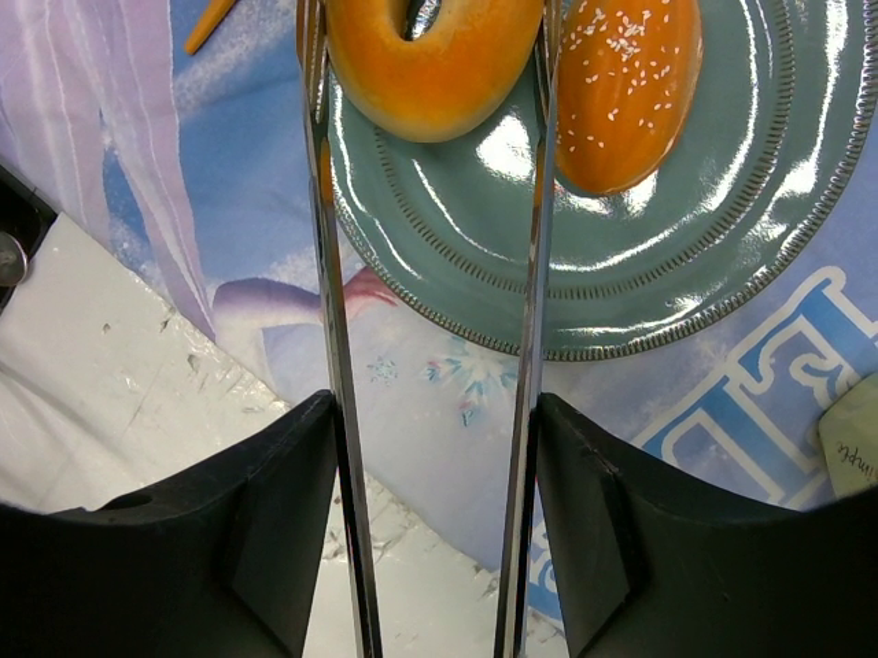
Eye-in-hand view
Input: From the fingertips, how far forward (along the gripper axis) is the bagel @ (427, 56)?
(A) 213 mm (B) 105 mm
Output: B
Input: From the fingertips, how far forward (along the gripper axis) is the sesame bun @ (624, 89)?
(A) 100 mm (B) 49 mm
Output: A
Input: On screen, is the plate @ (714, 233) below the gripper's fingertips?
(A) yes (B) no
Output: B
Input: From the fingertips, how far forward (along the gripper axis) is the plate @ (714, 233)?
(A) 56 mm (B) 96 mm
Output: B
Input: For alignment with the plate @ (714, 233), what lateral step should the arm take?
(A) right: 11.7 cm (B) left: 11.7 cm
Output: A
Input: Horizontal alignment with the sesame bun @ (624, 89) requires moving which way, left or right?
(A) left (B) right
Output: B
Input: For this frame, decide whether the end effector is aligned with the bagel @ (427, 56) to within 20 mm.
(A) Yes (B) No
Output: B
